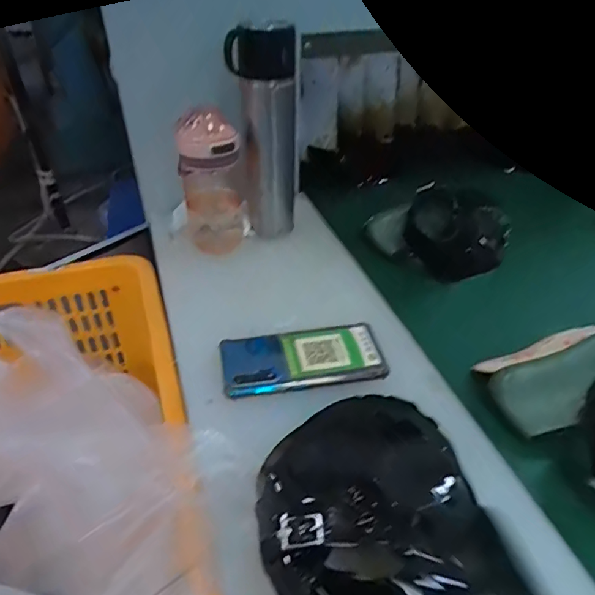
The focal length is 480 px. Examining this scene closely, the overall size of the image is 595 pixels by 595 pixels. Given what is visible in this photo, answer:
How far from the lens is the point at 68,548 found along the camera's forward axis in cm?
36.1

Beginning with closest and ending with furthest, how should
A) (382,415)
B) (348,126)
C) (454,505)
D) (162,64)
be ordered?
(454,505)
(382,415)
(162,64)
(348,126)

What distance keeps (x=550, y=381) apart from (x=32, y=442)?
0.491 m

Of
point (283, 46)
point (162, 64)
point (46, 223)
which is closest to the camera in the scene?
point (283, 46)

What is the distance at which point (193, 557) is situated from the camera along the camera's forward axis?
336 millimetres

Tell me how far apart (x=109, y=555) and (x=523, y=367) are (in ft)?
1.338

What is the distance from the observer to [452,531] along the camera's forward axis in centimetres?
32.3

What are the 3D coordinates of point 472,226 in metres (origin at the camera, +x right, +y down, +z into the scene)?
(0.246, -0.100, 0.678)

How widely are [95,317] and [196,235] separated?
8.03 inches

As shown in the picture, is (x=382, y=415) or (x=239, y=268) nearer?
(x=382, y=415)

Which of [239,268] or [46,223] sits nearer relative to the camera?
[239,268]

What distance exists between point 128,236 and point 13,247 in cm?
127.5

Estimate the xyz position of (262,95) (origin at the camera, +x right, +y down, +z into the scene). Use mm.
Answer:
(-39, -225, 537)

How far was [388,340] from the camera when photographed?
0.504 metres

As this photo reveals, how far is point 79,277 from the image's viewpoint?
2.098 feet

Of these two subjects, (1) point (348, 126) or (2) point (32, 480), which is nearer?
(2) point (32, 480)

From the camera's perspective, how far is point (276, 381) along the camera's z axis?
17.82 inches

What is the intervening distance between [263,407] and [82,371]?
0.515 feet

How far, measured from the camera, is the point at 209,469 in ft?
1.227

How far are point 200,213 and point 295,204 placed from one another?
12.9 cm

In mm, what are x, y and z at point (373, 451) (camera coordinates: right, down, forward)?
(58, 118, 368)

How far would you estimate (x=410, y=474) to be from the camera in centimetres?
35.9

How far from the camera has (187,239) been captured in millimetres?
631
